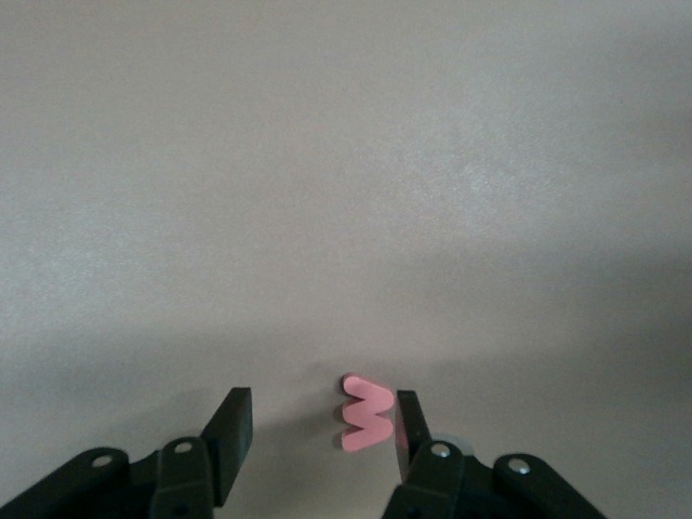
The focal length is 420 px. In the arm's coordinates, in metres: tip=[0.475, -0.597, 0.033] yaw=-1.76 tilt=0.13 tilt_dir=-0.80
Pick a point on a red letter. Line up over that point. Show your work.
Red letter: pixel (367, 413)
Going straight down, the gripper lands at: (322, 393)
Error right in the image ≈ 0.021 m
Error up in the image ≈ -0.008 m
Image right, in the arm's axes = (cos(yaw), sin(yaw)) = (cos(-1.76), sin(-1.76)) = (-0.188, -0.982)
Image up, in the arm's axes = (-sin(yaw), cos(yaw)) = (0.982, -0.188)
Move = error right × image right + error up × image up = 0.021 × (-0.188, -0.982) + (-0.008) × (0.982, -0.188) = (-0.012, -0.019) m
Goal = tip + move = (0.475, -0.597) + (-0.012, -0.019) = (0.463, -0.616) m
Length of the move = √((-0.012)² + (-0.019)²) = 0.022 m
Already lined up (within 0.02 m)? 0.022 ≥ 0.02, so no
